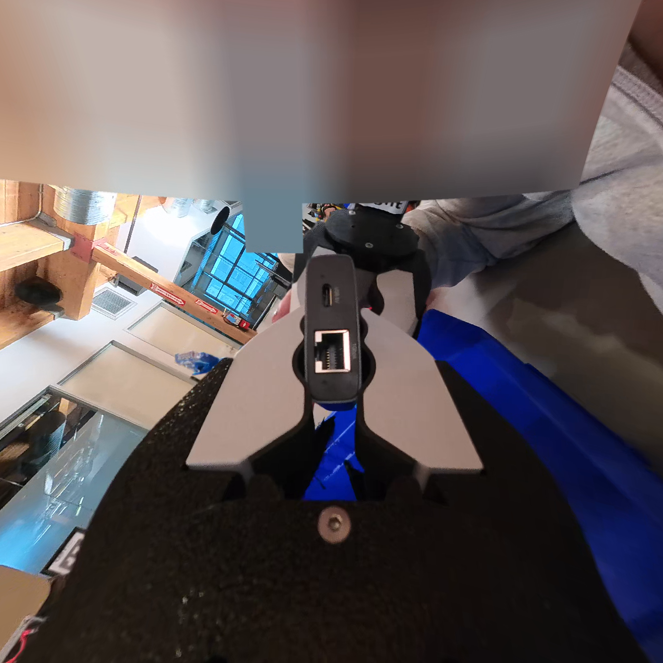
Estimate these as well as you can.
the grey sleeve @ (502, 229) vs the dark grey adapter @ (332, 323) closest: the dark grey adapter
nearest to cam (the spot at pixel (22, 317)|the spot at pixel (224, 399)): the spot at pixel (224, 399)
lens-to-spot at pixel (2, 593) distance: 971 mm
